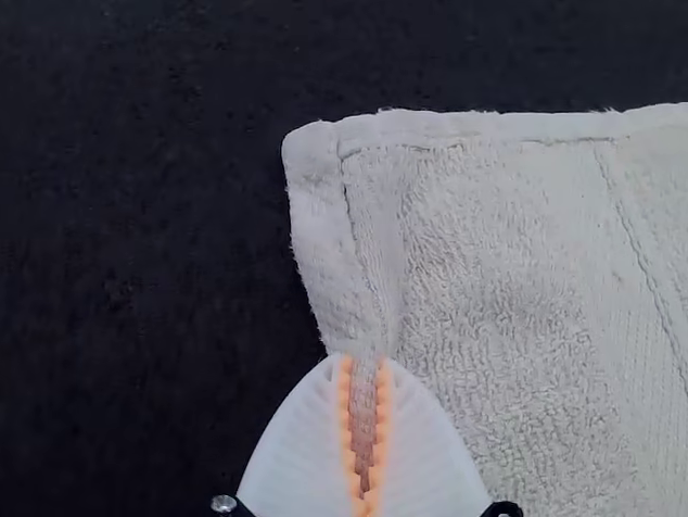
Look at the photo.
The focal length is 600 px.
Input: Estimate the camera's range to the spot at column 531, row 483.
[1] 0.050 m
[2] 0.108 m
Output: [2]
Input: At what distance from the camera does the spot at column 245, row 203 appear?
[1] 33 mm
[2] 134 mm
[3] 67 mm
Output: [2]
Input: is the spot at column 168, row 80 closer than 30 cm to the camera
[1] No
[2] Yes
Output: [2]
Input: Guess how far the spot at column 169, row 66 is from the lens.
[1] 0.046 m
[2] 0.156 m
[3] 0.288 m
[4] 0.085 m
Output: [2]
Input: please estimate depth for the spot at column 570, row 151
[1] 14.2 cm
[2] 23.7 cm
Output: [1]
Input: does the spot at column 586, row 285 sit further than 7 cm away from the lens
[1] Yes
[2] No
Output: [1]
